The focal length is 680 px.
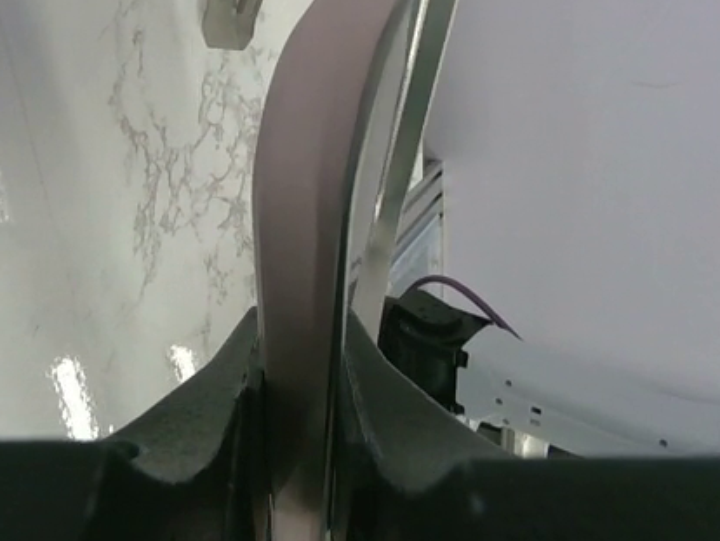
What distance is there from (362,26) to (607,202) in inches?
30.12

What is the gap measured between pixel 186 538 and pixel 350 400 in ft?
0.12

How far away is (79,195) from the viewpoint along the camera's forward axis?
34.8 centimetres

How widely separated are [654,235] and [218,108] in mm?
564

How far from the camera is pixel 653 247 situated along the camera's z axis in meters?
0.81

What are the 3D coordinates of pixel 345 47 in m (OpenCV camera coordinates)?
(-0.002, -0.031, 0.092)

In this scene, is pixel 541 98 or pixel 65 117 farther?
pixel 541 98

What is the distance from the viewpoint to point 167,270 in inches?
16.73

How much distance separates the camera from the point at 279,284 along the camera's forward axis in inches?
3.96

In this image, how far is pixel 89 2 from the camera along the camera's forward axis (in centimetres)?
32.7

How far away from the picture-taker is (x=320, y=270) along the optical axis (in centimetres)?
9.9

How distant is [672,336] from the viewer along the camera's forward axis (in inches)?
33.60

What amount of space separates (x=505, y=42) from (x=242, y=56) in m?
0.40

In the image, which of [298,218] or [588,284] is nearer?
[298,218]

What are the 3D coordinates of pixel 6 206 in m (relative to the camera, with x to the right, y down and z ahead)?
(-0.167, -0.030, 0.307)

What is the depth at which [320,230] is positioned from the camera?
3.75 inches

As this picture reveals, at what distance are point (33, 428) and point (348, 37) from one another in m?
0.33

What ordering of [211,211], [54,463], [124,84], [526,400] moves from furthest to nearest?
[526,400] → [211,211] → [124,84] → [54,463]

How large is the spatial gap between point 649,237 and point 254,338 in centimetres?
77.4

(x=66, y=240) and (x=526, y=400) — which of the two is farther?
(x=526, y=400)

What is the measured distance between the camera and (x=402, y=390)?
9.4cm

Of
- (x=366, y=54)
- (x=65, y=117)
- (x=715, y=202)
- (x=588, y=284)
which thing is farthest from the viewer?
(x=588, y=284)

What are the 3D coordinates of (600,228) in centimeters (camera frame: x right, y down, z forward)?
(28.2, -5.0, 82.3)
